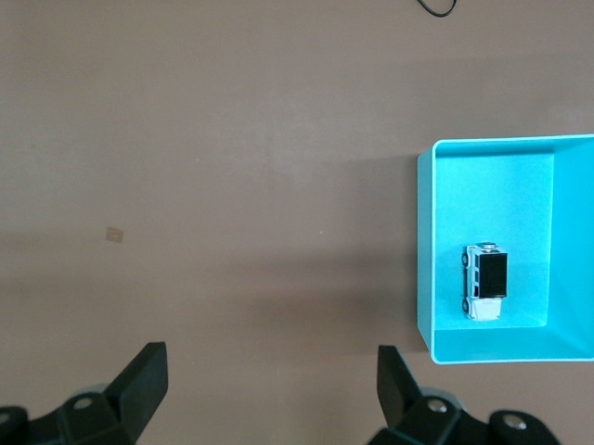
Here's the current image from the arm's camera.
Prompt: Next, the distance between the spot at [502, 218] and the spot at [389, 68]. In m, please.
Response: Approximately 0.310 meters

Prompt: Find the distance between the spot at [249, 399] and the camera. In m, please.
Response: Approximately 0.641 meters

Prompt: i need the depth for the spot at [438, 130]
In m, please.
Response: Approximately 0.582 meters

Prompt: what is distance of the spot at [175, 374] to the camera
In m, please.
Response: Approximately 0.640 meters

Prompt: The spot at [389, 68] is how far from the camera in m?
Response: Approximately 0.574 meters

